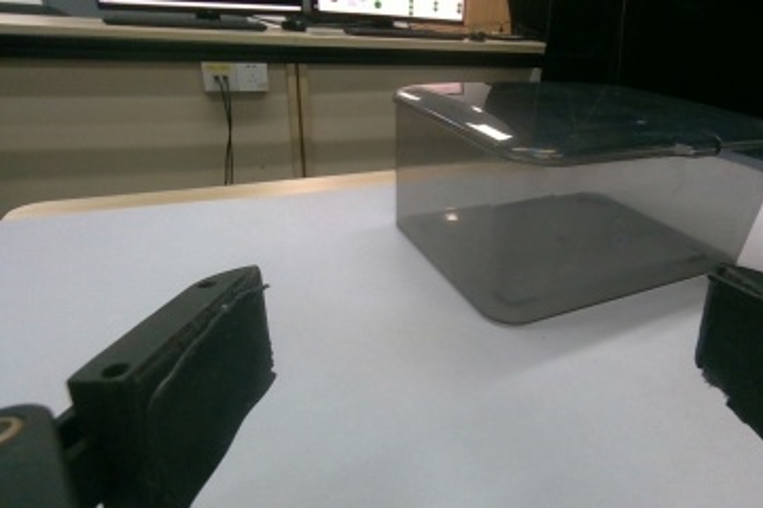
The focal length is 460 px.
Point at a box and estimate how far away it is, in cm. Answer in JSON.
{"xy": [581, 189], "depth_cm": 23.2}
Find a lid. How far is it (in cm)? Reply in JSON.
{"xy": [554, 123], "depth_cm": 25.3}
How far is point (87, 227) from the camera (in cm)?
33.2
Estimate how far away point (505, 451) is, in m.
0.186
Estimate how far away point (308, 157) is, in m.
1.521
